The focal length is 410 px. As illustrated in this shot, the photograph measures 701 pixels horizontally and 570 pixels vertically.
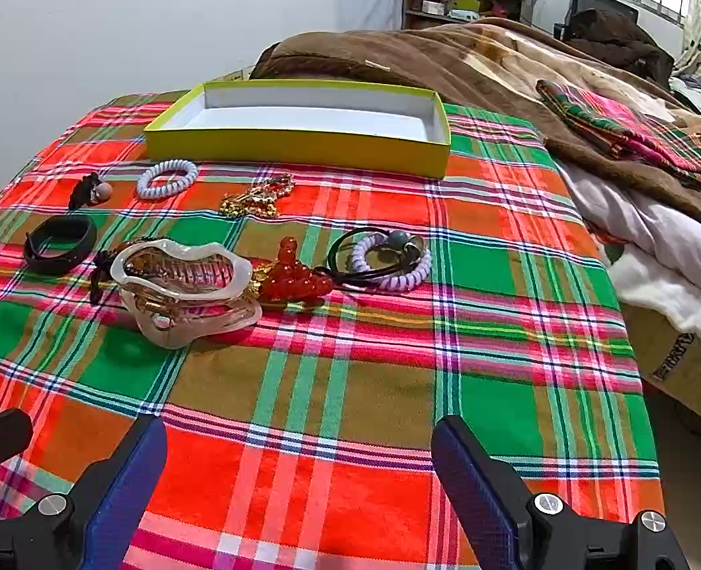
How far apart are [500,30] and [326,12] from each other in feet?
2.42

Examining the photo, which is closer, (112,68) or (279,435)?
(279,435)

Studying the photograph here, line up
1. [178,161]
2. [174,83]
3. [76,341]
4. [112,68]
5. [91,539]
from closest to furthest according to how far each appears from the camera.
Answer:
[91,539]
[76,341]
[178,161]
[112,68]
[174,83]

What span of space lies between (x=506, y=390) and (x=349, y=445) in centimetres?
8.6

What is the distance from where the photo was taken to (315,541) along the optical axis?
138 millimetres

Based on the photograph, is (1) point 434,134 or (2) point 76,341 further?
(1) point 434,134

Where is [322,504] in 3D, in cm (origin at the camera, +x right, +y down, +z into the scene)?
(-0.9, 9.0, 15.0)

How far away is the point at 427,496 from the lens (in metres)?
0.15

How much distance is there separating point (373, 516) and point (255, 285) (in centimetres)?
13.4

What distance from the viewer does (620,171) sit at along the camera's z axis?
47.3cm

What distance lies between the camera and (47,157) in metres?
0.37

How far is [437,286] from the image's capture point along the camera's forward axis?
24.5 cm

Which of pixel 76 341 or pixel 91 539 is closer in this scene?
pixel 91 539

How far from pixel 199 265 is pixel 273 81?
1.052 feet

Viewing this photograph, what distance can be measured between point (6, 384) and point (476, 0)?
2571mm

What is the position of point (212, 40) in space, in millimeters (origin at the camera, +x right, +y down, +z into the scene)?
(-412, -800, 1091)

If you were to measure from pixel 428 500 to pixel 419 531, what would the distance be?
0.01 meters

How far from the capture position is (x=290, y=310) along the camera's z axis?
224 mm

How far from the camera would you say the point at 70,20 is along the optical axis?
0.66 m

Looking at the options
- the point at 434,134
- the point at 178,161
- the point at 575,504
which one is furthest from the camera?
the point at 434,134

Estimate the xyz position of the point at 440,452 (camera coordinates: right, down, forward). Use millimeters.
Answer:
(27, 47, 107)

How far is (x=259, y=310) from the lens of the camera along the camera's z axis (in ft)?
0.69

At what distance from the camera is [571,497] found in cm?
15.3
